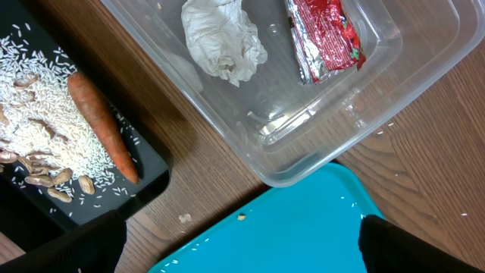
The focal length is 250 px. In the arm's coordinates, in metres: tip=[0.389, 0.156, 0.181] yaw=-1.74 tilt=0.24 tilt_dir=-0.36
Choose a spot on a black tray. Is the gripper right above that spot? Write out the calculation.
Black tray: pixel (26, 202)
Spot straight below the gripper: (236, 154)
Gap right in the image ≈ -0.243 m
Gap up in the image ≈ -0.084 m
Image right, in the arm's axes = (cos(yaw), sin(yaw)) = (cos(-1.74), sin(-1.74)) = (-0.168, -0.986)
Image up, in the arm's axes = (-sin(yaw), cos(yaw)) = (0.986, -0.168)
Move = gap right × image right + gap up × image up = -0.243 × (-0.168, -0.986) + (-0.084) × (0.986, -0.168) = (-0.042, 0.254) m
Target = tip + move = (0.389, 0.156) + (-0.042, 0.254) = (0.347, 0.410) m
Length of the move = √((-0.042)² + 0.254²) = 0.257 m
Lined up (within 0.02 m)? 0.257 ≥ 0.02, so no
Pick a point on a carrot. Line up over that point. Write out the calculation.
Carrot: pixel (89, 101)
Spot straight below the gripper: (236, 154)
Gap right in the image ≈ -0.141 m
Gap up in the image ≈ 0.034 m
Image right, in the arm's axes = (cos(yaw), sin(yaw)) = (cos(-1.74), sin(-1.74)) = (-0.168, -0.986)
Image up, in the arm's axes = (-sin(yaw), cos(yaw)) = (0.986, -0.168)
Move = gap right × image right + gap up × image up = -0.141 × (-0.168, -0.986) + 0.034 × (0.986, -0.168) = (0.057, 0.133) m
Target = tip + move = (0.389, 0.156) + (0.057, 0.133) = (0.446, 0.289) m
Length of the move = √(0.057² + 0.133²) = 0.145 m
Lined up before moving (within 0.02 m)? 0.145 ≥ 0.02, so no
